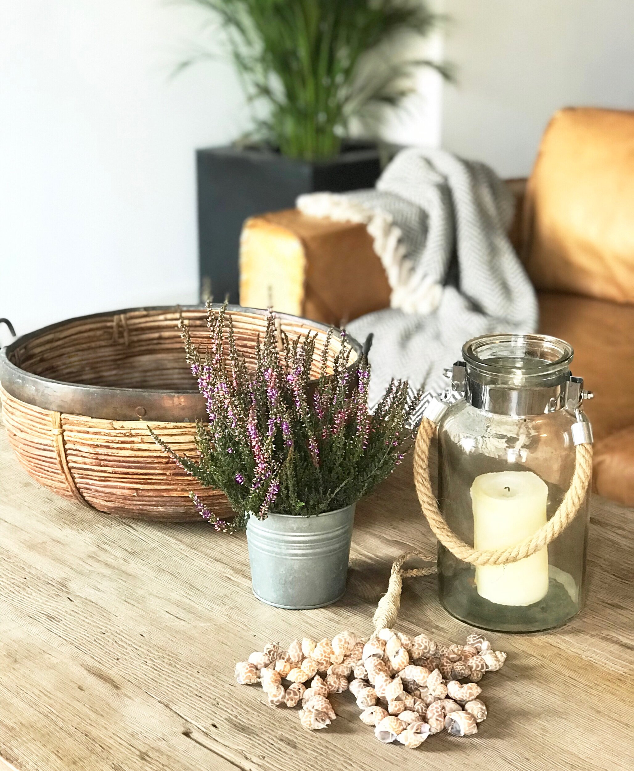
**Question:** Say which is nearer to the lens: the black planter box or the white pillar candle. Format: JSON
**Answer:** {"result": "white pillar candle"}

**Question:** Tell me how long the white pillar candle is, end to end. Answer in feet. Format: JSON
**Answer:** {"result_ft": 0.4}

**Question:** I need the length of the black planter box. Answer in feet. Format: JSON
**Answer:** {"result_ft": 1.8}

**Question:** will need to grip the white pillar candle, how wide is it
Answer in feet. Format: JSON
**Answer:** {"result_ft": 0.2}

